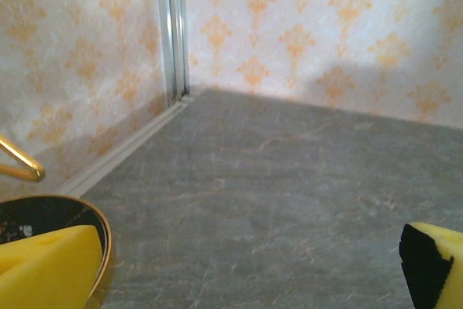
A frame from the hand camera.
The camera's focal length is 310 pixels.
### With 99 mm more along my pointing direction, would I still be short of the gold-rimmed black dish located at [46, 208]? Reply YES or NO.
YES

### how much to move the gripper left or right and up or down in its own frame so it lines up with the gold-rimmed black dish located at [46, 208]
left 6.8 in, down 4.1 in

